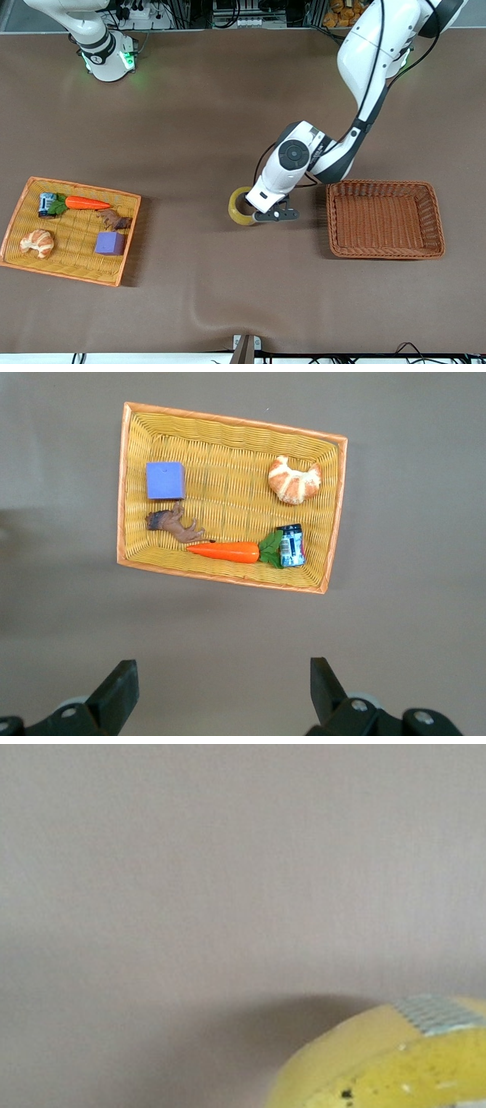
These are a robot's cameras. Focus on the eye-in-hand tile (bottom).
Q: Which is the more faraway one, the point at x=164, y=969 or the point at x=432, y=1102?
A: the point at x=164, y=969
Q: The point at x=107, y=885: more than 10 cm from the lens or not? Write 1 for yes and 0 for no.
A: 1
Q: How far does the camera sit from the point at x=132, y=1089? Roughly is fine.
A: 20 cm
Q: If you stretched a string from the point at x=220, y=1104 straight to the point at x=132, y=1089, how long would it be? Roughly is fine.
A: 3 cm
